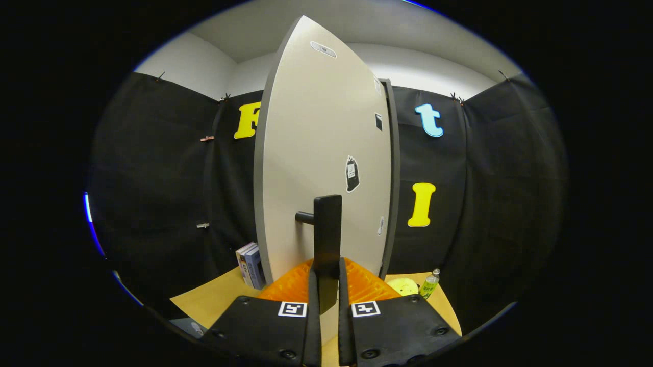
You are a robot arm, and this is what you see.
z offset pixel (x=206, y=164) from pixel (x=357, y=309): 84 cm
camera distance difference the small green bottle @ (x=430, y=283) vs pixel (x=393, y=292): 37 cm
larger camera distance pixel (x=247, y=171) or pixel (x=419, y=127): pixel (x=247, y=171)
distance from pixel (x=441, y=211) to the small green bottle @ (x=430, y=283): 52 cm
